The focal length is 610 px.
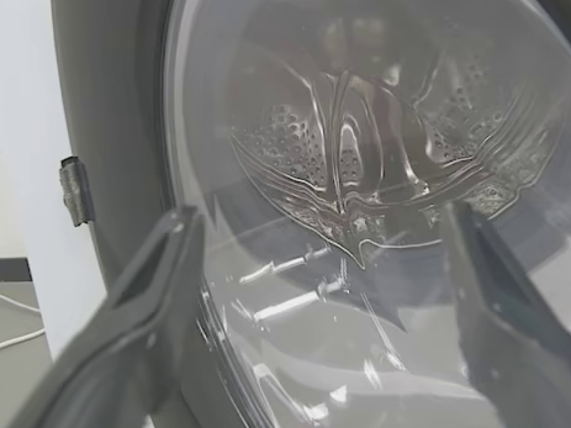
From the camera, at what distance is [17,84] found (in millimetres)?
427

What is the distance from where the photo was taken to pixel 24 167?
45.4 cm

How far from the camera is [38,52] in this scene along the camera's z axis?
41.4 cm

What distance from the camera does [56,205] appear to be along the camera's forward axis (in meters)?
0.463

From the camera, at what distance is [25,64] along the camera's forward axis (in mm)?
420

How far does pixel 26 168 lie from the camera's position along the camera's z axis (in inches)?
17.88
